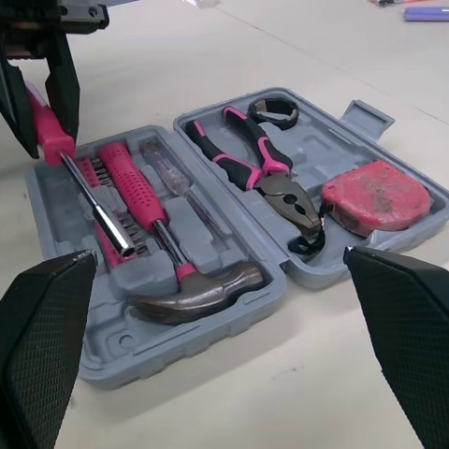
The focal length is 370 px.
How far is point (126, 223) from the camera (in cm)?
25.1
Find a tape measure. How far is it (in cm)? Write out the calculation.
Pixel: (376, 197)
Edge pixels: (332, 216), (420, 183)
Apparent size = √((420 − 332)² + (216 − 183)²) = 94 px
Physical size ≈ 6.2 cm
Distance from the camera = focal length × physical size ÷ apparent size = 370 × 6.2 ÷ 94 = 24.4 cm
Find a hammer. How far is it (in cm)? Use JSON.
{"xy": [137, 197], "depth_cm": 26.0}
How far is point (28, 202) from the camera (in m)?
0.29
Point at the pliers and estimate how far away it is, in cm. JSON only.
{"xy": [261, 173], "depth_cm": 27.7}
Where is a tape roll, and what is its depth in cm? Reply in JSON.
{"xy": [274, 110], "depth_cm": 34.9}
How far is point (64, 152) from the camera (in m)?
0.22
